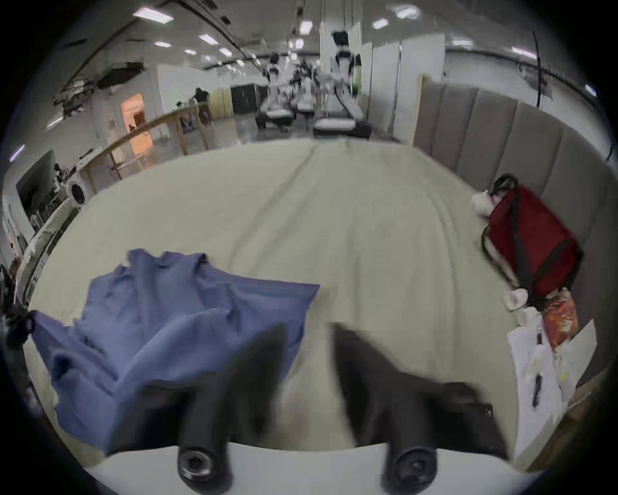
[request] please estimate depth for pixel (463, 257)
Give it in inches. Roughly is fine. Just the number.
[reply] 9
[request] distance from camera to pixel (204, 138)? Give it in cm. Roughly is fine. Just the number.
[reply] 169
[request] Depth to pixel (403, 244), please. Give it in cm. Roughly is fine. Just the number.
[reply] 25
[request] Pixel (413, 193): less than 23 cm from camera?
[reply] No.
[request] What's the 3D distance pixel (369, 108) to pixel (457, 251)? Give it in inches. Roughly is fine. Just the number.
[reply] 157
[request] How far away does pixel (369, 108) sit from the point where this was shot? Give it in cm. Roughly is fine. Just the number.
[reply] 288
